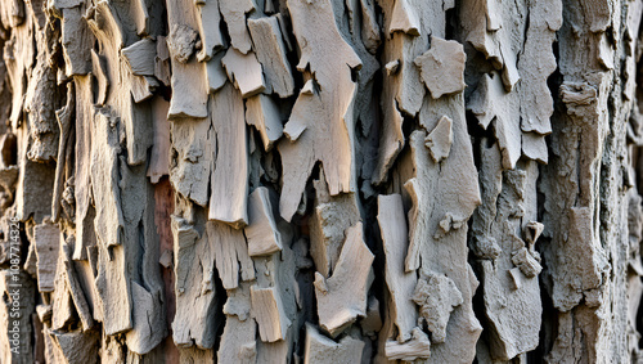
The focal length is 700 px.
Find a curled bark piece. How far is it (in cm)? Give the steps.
Position in the image: (396, 264)
Endpoints: (389, 196), (407, 340)
Size in the image = sqrt((407 - 389)^2 + (340 - 196)^2) = 145 px
Actual size: about 12.5 cm
Depth = focal length * actual size / size in the image = 700 * 12.5 / 145 = 60.3 cm
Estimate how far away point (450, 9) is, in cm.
64.0
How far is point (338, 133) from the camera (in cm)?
61.0
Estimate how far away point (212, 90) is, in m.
0.623
